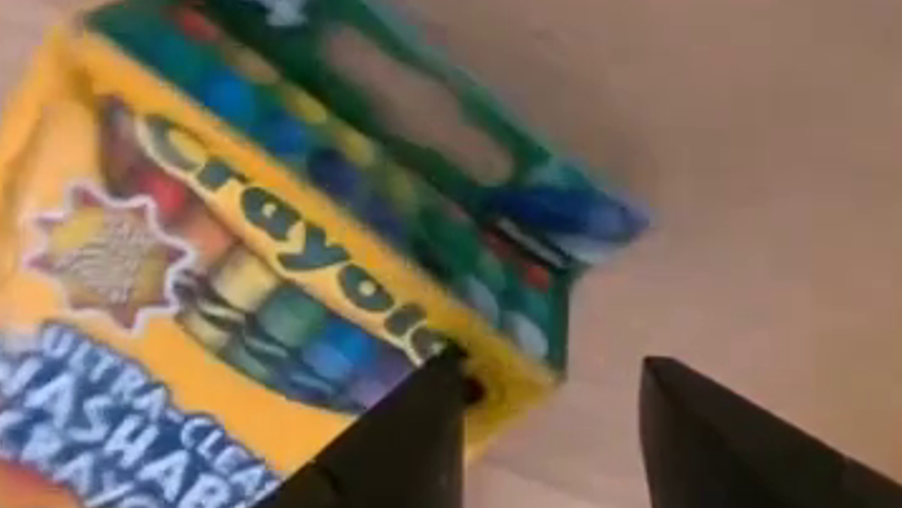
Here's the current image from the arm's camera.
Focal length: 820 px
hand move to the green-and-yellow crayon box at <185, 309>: left 5.0 centimetres, up 1.1 centimetres, forward 0.2 centimetres
